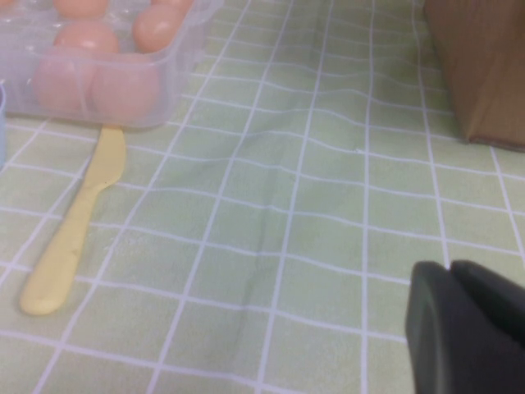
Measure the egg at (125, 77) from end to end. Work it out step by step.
Physical size ≈ 4.7 cm
Edge pixels: (125, 53), (125, 122)
Apparent size = 122 - 53 = 69 px
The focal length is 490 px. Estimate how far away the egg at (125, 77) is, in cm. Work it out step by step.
Depth = focal length * physical size / apparent size = 490 * 4.7 / 69 = 33.4 cm
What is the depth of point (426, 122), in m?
0.387
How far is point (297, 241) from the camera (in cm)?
28.7
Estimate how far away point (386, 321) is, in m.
0.247
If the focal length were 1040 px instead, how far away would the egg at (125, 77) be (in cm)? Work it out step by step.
Depth = focal length * physical size / apparent size = 1040 * 4.7 / 69 = 70.8 cm
